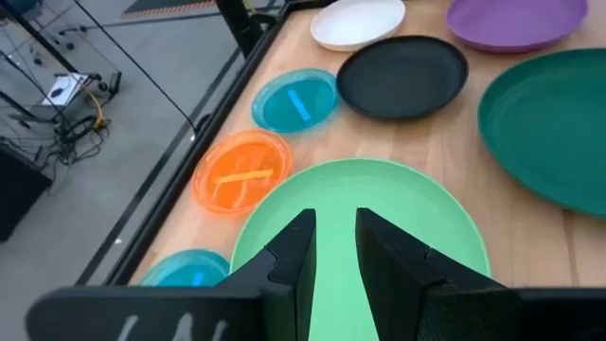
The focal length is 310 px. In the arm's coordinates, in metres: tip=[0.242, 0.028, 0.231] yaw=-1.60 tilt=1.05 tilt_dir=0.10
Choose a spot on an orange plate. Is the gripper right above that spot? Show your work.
Orange plate: pixel (242, 169)
Going straight down, the gripper lands: below the image
Gap right in the image ≈ -0.167 m
Gap up in the image ≈ 0.255 m
Image right, in the arm's axes = (cos(yaw), sin(yaw)) = (cos(-1.60), sin(-1.60)) = (-0.029, -1.000)
Image up, in the arm's axes = (-sin(yaw), cos(yaw)) = (1.000, -0.029)
Move = gap right · image right + gap up · image up = -0.167 · (-0.029, -1.000) + 0.255 · (1.000, -0.029) = (0.260, 0.160) m
Goal = tip + move = (0.242, 0.028) + (0.260, 0.160) = (0.502, 0.188) m
Length of the move = √(0.260² + 0.160²) = 0.305 m
Lined up (within 0.02 m)? 0.305 ≥ 0.02, so no
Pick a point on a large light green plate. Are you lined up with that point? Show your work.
Large light green plate: pixel (344, 185)
Going straight down, the gripper lands: below the image
Gap right in the image ≈ -0.009 m
Gap up in the image ≈ 0.180 m
Image right, in the arm's axes = (cos(yaw), sin(yaw)) = (cos(-1.60), sin(-1.60)) = (-0.029, -1.000)
Image up, in the arm's axes = (-sin(yaw), cos(yaw)) = (1.000, -0.029)
Move = gap right · image right + gap up · image up = -0.009 · (-0.029, -1.000) + 0.180 · (1.000, -0.029) = (0.180, 0.004) m
Goal = tip + move = (0.242, 0.028) + (0.180, 0.004) = (0.422, 0.032) m
Length of the move = √(0.180² + 0.004²) = 0.180 m
Lined up (within 0.02 m)? 0.180 ≥ 0.02, so no
